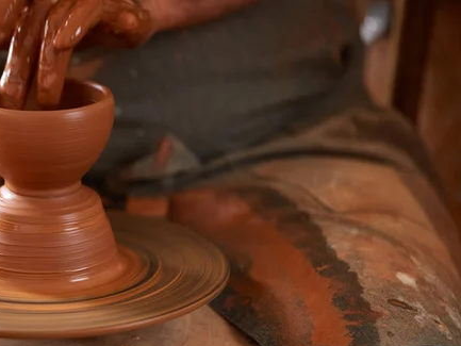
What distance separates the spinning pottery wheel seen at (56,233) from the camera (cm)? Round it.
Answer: Somewhere near 103 centimeters.
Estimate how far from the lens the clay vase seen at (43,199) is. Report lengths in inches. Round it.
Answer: The camera is 41 inches from the clay vase seen at (43,199).
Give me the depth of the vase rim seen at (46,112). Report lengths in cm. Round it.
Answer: That's 100 centimeters.
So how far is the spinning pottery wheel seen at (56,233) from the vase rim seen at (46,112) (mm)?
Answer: Around 100 millimeters.
